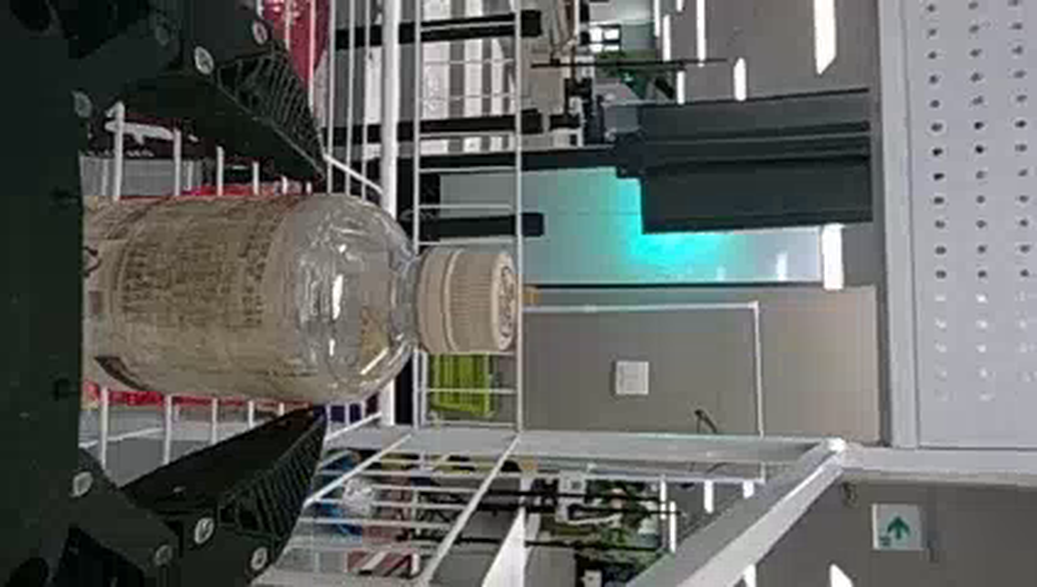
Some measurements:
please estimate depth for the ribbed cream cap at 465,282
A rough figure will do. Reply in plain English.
The ribbed cream cap at 465,282 sits 6 inches from the camera.
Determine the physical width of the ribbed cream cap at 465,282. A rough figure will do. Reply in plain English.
The width across the ribbed cream cap at 465,282 works out to 1 inch.
